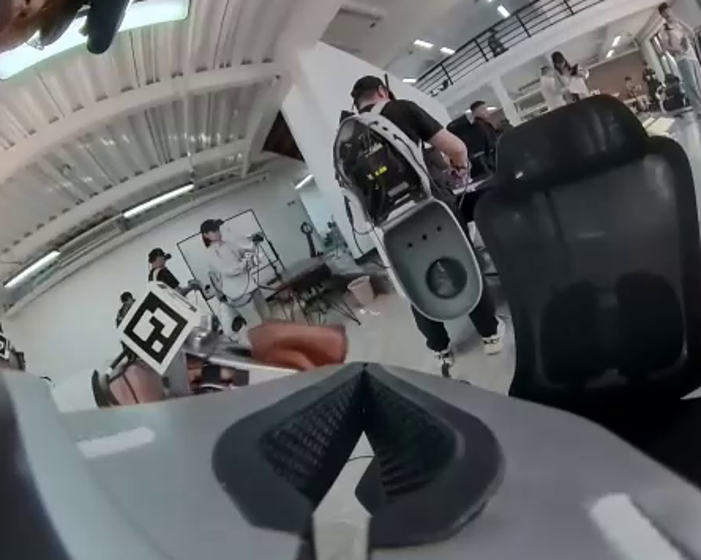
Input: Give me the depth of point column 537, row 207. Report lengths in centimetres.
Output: 42.5 centimetres
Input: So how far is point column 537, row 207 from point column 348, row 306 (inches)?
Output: 92.4 inches
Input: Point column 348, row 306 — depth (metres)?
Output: 2.682 metres
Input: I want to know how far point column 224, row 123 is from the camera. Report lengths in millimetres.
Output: 2680 millimetres
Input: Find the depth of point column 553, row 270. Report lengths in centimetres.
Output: 41.0 centimetres
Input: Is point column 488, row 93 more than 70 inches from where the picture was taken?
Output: yes
